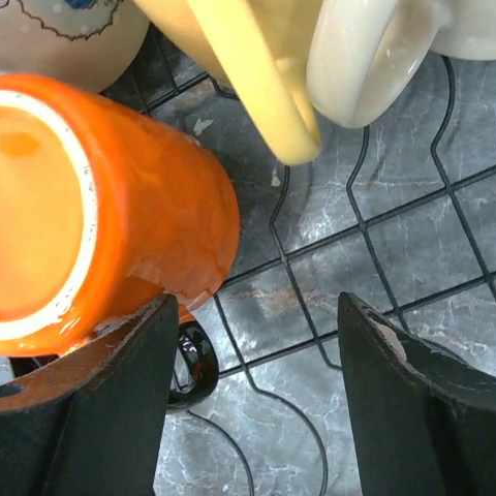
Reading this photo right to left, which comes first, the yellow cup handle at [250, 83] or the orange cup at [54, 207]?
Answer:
the yellow cup handle
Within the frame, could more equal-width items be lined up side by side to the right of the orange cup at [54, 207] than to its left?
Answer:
yes
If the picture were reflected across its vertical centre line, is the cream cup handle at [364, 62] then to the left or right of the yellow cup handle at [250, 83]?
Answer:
left
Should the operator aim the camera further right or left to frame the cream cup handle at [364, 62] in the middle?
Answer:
right
